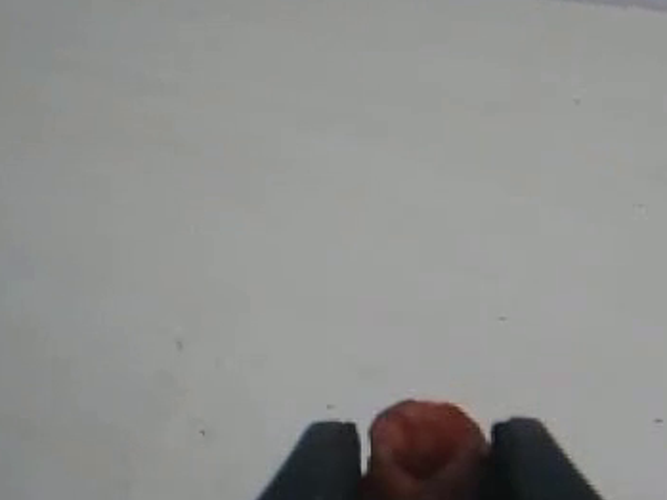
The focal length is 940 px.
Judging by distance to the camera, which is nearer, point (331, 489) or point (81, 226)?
point (331, 489)

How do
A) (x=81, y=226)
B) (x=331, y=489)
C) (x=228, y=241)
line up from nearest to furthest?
(x=331, y=489)
(x=228, y=241)
(x=81, y=226)

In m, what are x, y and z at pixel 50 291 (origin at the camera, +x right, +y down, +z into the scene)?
(-0.130, 0.019, 0.451)

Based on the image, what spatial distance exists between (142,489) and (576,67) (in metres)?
0.259

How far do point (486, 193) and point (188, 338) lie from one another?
0.141m

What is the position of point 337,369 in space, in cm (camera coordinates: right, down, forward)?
(0.2, 4.7, 37.4)

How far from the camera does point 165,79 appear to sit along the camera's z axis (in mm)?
513

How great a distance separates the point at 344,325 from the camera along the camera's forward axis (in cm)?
38.5

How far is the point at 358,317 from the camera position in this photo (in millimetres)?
385

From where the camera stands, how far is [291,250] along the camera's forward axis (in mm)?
417

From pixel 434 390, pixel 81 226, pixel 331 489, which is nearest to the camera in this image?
pixel 331 489

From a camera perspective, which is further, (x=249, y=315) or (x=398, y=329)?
(x=249, y=315)

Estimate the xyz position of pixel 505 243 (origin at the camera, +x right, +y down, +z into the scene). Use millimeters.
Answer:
(70, -3, 381)

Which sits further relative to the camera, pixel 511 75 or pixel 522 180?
pixel 511 75

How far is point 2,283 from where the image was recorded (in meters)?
0.464

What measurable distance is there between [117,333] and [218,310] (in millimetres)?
47

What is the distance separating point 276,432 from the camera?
36.7cm

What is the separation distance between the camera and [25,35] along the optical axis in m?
0.579

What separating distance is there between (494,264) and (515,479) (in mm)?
284

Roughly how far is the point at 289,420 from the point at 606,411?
12.1cm

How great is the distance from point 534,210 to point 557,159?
0.092 ft

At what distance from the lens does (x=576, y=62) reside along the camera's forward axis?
0.425 meters

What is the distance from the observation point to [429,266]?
387 mm
